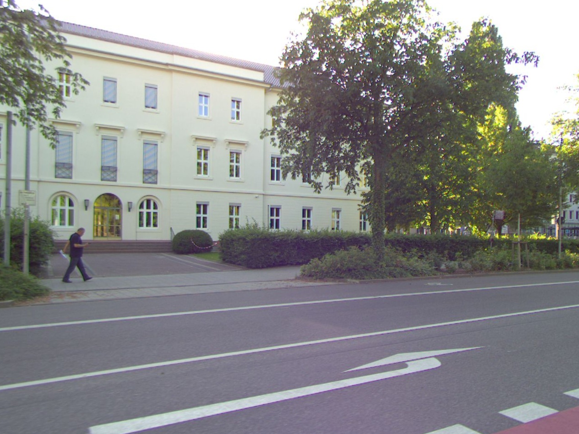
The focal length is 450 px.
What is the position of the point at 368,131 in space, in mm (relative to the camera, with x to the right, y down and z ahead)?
(2646, -2727, 15115)

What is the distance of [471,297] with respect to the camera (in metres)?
10.5

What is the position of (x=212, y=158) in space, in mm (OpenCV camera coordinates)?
(-5929, -4317, 34826)

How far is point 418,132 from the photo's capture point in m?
17.5

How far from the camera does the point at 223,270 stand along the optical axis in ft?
58.2

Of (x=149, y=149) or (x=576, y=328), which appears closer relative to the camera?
(x=576, y=328)

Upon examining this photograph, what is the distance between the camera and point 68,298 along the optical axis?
1045cm

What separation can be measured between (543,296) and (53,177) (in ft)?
94.7

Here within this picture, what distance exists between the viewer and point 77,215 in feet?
99.2

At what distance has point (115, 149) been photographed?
3153 cm

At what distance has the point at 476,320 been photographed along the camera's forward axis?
763cm

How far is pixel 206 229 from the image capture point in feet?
113

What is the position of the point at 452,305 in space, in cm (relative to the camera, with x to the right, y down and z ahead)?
(340, 177, 933)

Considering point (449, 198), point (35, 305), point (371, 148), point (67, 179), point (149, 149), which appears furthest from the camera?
point (149, 149)

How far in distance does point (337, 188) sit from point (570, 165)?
62.2 ft

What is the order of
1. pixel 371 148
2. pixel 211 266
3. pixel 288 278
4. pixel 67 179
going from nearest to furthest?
1. pixel 288 278
2. pixel 371 148
3. pixel 211 266
4. pixel 67 179

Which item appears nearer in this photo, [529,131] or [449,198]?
[449,198]

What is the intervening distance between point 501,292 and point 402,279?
3865 mm

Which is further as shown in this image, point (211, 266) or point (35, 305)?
point (211, 266)

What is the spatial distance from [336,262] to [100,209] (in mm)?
24182

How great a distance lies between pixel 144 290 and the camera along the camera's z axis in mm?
12073

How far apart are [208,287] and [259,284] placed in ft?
5.12

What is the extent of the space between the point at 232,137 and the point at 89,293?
25357 mm
